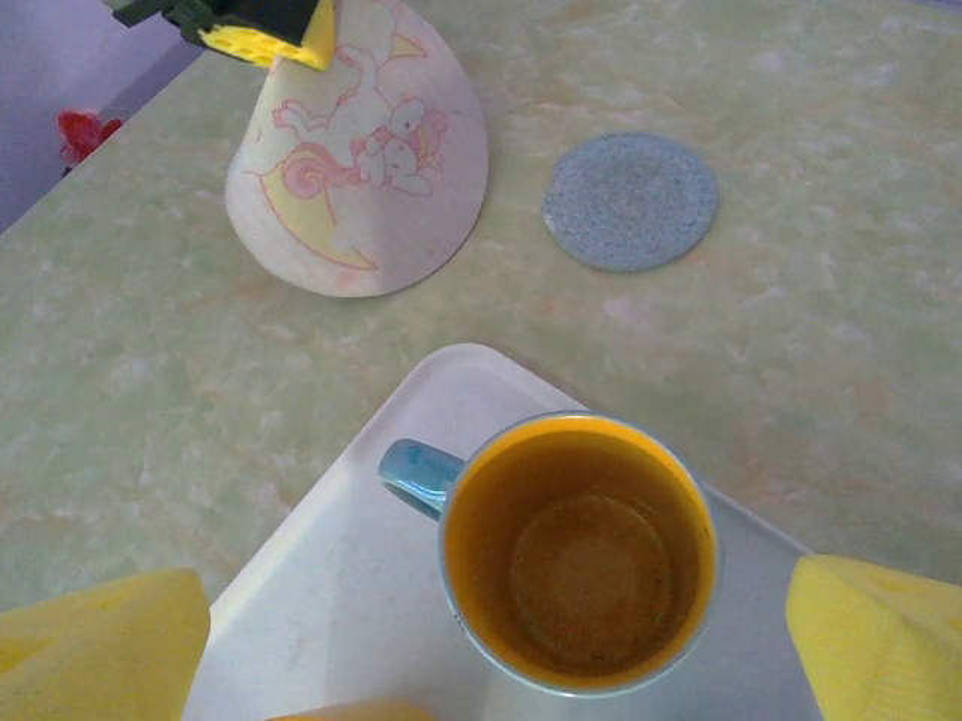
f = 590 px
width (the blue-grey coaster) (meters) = 0.105
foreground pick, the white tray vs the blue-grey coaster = white tray
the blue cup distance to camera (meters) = 0.277
